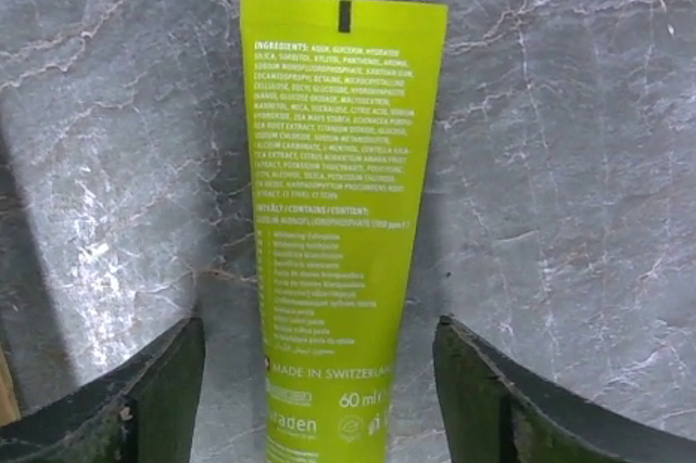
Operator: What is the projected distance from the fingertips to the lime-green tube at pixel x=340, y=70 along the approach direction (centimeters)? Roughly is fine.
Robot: 3 cm
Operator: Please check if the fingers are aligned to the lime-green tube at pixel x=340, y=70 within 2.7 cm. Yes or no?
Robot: no
